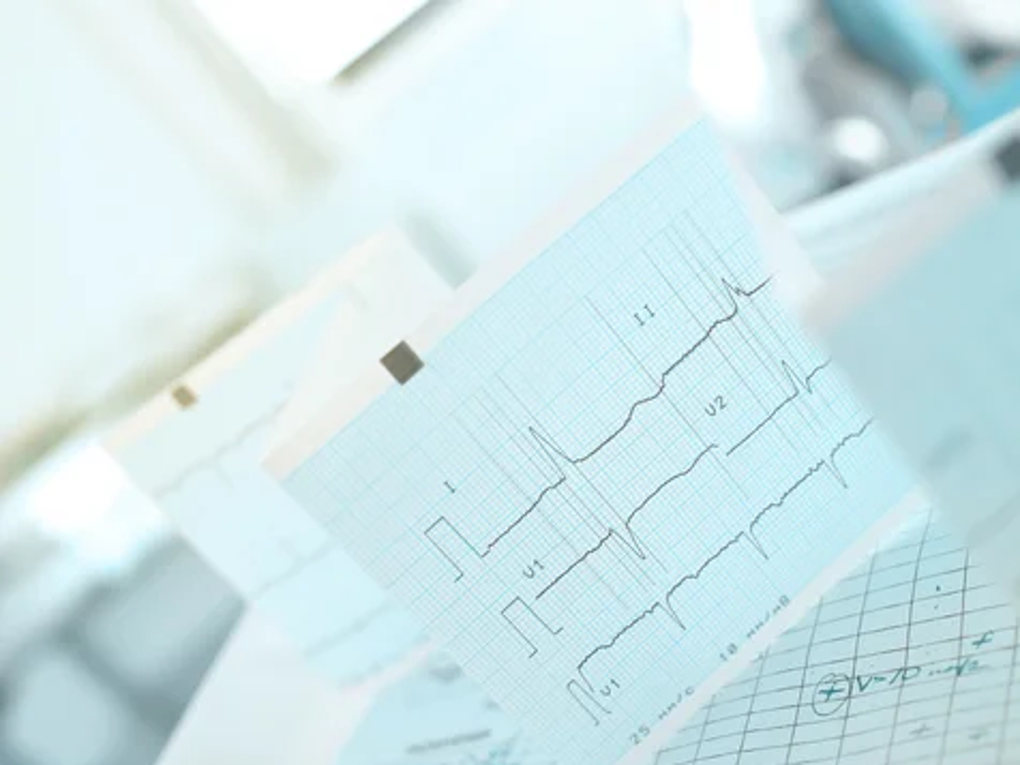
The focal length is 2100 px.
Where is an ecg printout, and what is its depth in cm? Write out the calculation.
Pixel: (611, 468)
Endpoints: (476, 680), (753, 230)
Apparent size = sqrt((753 - 476)^2 + (680 - 230)^2) = 528 px
True size ≈ 9.0 cm
Distance = focal length * true size / apparent size = 2100 * 9.0 / 528 = 35.8 cm
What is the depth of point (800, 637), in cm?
37.5
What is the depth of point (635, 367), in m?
0.354
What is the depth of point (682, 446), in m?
0.362
